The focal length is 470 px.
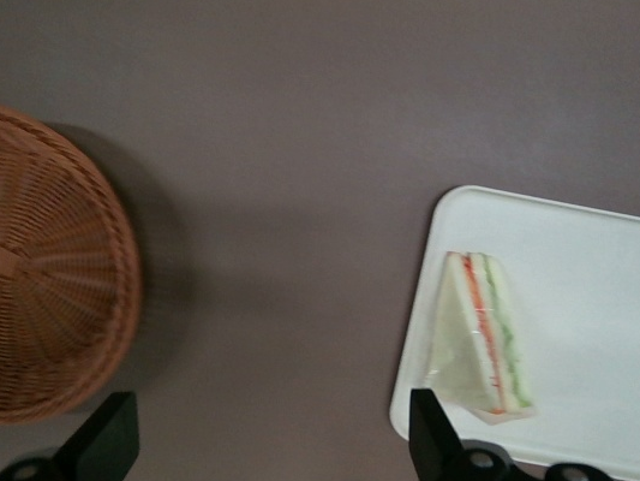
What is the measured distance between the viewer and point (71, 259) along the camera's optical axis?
45.9 centimetres

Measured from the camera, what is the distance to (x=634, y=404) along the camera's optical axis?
45.8 centimetres

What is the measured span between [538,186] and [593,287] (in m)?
0.114

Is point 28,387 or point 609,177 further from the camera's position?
point 28,387

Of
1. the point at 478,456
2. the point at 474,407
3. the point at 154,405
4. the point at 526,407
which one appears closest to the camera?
the point at 478,456

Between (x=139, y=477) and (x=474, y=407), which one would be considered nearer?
(x=474, y=407)

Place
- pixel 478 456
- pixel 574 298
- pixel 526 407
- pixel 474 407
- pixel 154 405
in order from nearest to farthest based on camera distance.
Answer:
1. pixel 478 456
2. pixel 526 407
3. pixel 474 407
4. pixel 574 298
5. pixel 154 405

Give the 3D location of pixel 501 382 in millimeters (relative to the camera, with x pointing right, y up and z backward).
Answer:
(152, -120, -385)

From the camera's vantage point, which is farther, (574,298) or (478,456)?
(574,298)

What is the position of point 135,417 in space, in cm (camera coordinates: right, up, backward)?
(-5.9, -5.6, -14.9)

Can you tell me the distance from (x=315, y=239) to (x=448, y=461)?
35.0 centimetres

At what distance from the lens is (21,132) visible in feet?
1.341

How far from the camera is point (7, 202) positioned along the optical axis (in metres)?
0.454

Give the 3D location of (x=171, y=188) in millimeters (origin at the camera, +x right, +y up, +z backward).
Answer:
(-144, 50, -454)

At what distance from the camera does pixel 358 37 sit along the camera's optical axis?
1.390 feet

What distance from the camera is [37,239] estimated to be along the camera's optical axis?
1.505ft

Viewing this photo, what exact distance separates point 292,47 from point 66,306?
332mm

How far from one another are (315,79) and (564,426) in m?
0.425

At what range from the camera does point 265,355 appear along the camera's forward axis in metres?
0.474

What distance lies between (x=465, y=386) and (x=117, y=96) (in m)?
0.426

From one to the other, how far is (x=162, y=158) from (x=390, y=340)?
28.5 cm

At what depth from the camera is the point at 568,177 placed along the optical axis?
430 millimetres

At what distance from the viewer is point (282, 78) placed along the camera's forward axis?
1.420 ft
